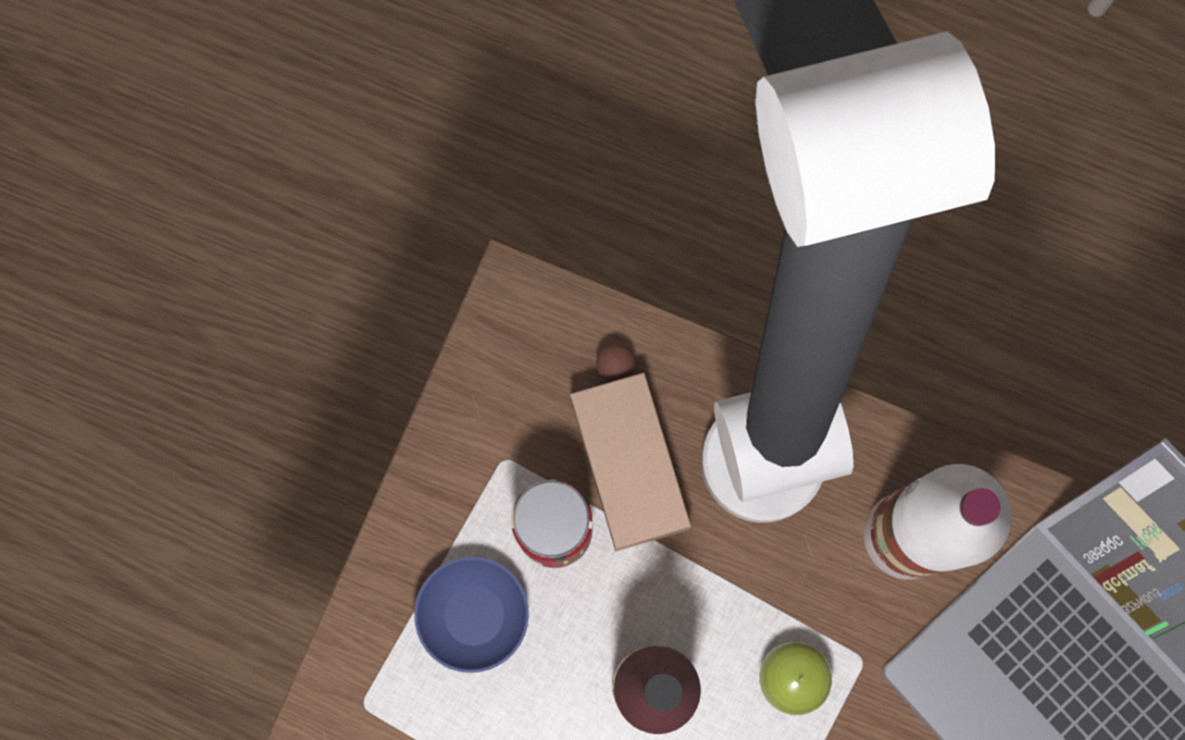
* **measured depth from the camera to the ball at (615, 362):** 1.58 metres.
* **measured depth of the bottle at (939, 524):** 1.33 metres.
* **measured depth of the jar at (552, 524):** 1.45 metres.
